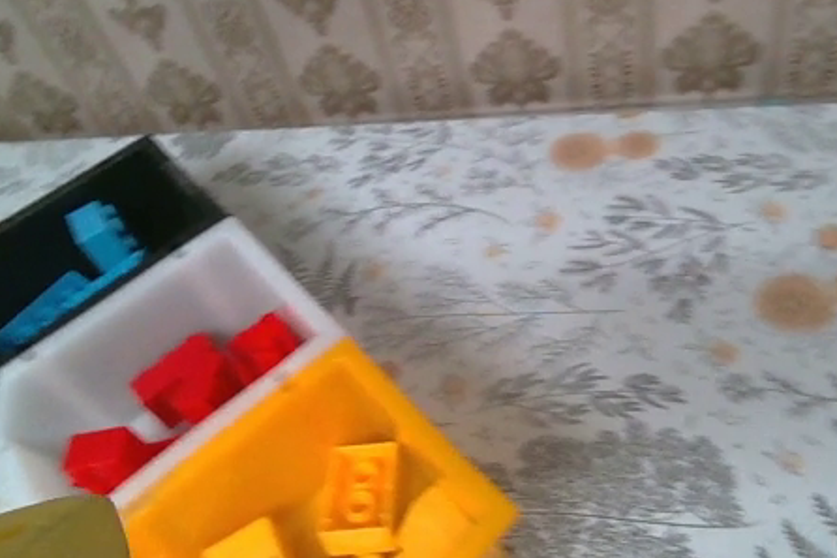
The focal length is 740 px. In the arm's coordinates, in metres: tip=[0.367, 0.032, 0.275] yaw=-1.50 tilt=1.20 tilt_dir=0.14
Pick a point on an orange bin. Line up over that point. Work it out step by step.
Orange bin: at (259, 425)
Spot straight below the gripper: below the image
Error right in the image ≈ -0.131 m
Error up in the image ≈ 0.128 m
Image right, in the arm's axes = (cos(yaw), sin(yaw)) = (cos(-1.50), sin(-1.50)) = (0.071, -0.997)
Image up, in the arm's axes = (-sin(yaw), cos(yaw)) = (0.997, 0.071)
Move = error right × image right + error up × image up = -0.131 × (0.071, -0.997) + 0.128 × (0.997, 0.071) = (0.118, 0.140) m
Goal = tip + move = (0.367, 0.032) + (0.118, 0.140) = (0.485, 0.172) m
Distance to move = √(0.118² + 0.140²) = 0.183 m
Lined up already (within 0.02 m)? 0.183 ≥ 0.02, so no
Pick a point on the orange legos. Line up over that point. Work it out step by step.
Orange legos: at (359, 493)
Spot straight below the gripper: below the image
Error right in the image ≈ -0.100 m
Error up in the image ≈ 0.115 m
Image right, in the arm's axes = (cos(yaw), sin(yaw)) = (cos(-1.50), sin(-1.50)) = (0.071, -0.997)
Image up, in the arm's axes = (-sin(yaw), cos(yaw)) = (0.997, 0.071)
Move = error right × image right + error up × image up = -0.100 × (0.071, -0.997) + 0.115 × (0.997, 0.071) = (0.108, 0.108) m
Goal = tip + move = (0.367, 0.032) + (0.108, 0.108) = (0.475, 0.140) m
Distance to move = √(0.108² + 0.108²) = 0.153 m
Lined up already (within 0.02 m)? 0.153 ≥ 0.02, so no
